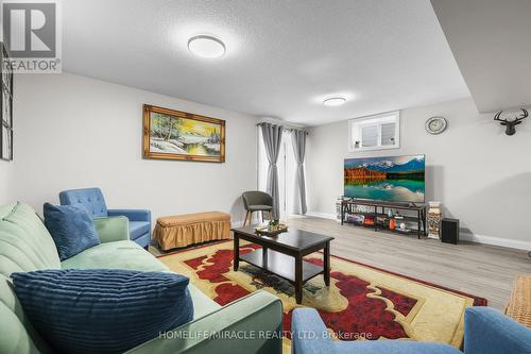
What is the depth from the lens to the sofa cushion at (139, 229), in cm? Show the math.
Edge pixels: (129, 229), (150, 229)
Real size across the line of sight ≈ 26.4 cm
Size in pixels = 150 - 129 = 21 px
Focal length ≈ 230 px
Depth = focal length * real size / size in pixels = 230 * 26.4 / 21 = 289.1 cm
